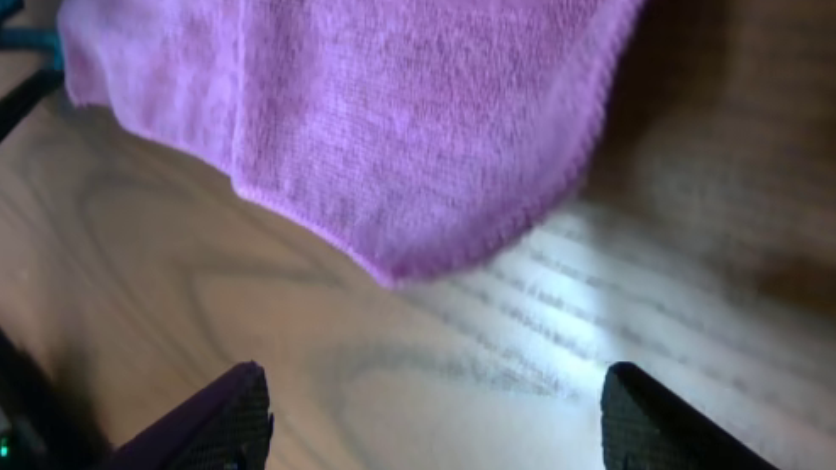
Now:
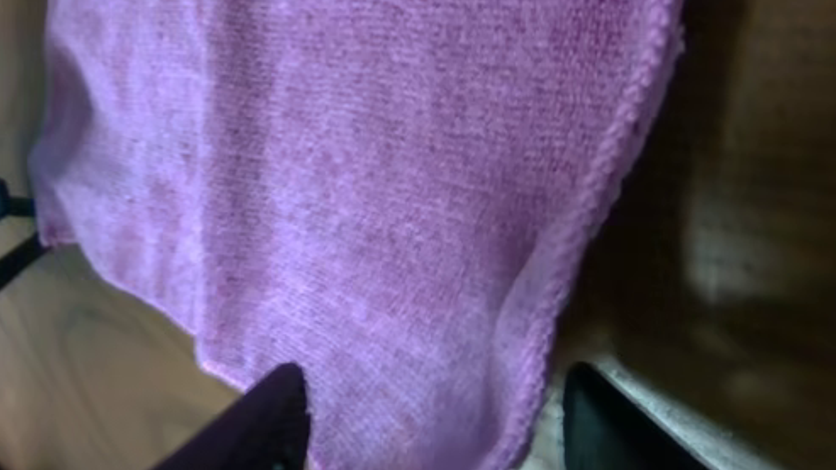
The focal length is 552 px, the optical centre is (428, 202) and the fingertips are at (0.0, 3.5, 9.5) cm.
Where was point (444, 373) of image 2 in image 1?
[490, 160]
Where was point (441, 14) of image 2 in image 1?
out of view
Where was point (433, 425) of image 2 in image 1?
[481, 197]
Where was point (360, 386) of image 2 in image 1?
[402, 189]
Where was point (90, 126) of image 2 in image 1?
out of view
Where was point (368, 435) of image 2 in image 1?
[413, 224]
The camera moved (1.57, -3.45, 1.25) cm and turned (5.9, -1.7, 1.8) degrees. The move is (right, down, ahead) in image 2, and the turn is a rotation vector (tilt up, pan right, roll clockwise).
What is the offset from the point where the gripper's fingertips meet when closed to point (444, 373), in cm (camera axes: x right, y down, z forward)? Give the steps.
In image 1: (490, 160)
Lens distortion: small
Without the rotation = (490, 160) rotated by (-5.9, 1.7, -1.8) degrees = (506, 215)
Parallax in y = 215 − 373 = -158 px
Pixels from centre = 215 − 202 = 13 px
Depth = (focal length × move down − pixels from centre × move ahead) ÷ parallax = (552 × (-3.45) − 13 × 1.25) ÷ (-158) = (-1904.4 − 16.25) ÷ (-158) = -1920.65 ÷ (-158) = 12.2 cm
Right of the camera = (x − centre x) × depth ÷ focal length = (444 − 428) × 12.2 ÷ 552 = 0.4 cm
Down from the camera = (y − centre y) × depth ÷ focal length = (373 − 202) × 12.2 ÷ 552 = 3.8 cm
Offset = (right, down, depth) − fingertips = (0.4, 3.8, 12.2) − (0.0, 3.5, 9.5) = (0.4, 0.3, 2.7) cm
Between the fingers? no
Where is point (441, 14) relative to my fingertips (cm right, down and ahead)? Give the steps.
In image 1: out of view, so can't triangulate
Depth ≈ 11.7 cm
Right of the camera = (x − centre x) × depth ÷ focal length = (441 − 428) × 11.7 ÷ 552 = 0.3 cm
Down from the camera = (y − centre y) × depth ÷ focal length = (14 − 202) × 11.7 ÷ 552 = -4.0 cm
Offset = (right, down, depth) − fingertips = (0.3, -4.0, 11.7) − (0.0, 3.5, 9.5) = (0.3, -7.5, 2.2) cm
Between the fingers? no
